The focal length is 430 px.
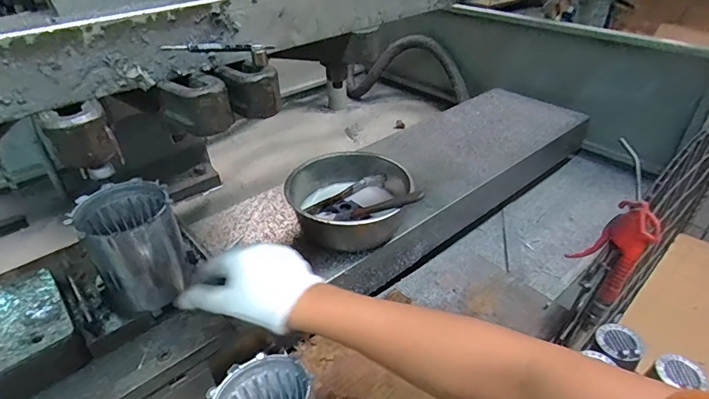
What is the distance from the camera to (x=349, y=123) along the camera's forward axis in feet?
4.075

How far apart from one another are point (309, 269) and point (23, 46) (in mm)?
317

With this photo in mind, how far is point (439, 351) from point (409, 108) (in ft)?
3.380

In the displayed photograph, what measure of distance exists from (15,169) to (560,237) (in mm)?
1112

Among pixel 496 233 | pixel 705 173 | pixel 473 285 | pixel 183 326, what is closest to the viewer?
pixel 183 326

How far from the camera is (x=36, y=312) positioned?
1.441 ft

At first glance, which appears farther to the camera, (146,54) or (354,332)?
(354,332)

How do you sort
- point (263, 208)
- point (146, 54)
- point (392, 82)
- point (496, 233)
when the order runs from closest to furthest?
point (146, 54), point (263, 208), point (496, 233), point (392, 82)

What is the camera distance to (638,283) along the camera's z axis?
1.040 meters

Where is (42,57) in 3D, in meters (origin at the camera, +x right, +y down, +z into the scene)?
(-0.158, -0.072, 0.217)

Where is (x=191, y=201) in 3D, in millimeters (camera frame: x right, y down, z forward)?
(-368, 5, 971)

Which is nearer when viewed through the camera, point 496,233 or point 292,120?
point 496,233

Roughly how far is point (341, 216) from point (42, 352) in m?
0.378

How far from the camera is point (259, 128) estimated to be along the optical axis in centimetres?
120.5

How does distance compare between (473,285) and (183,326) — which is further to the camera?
(473,285)

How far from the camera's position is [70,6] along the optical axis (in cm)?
23.2

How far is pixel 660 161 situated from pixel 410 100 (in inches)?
26.59

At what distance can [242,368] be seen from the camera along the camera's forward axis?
1.395ft

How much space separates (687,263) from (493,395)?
3.242ft

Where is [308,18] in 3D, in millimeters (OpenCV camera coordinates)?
(-33, -129, 307)

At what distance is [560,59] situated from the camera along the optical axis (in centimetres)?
95.6

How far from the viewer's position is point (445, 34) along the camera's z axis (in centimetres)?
119.6

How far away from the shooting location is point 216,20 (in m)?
0.265
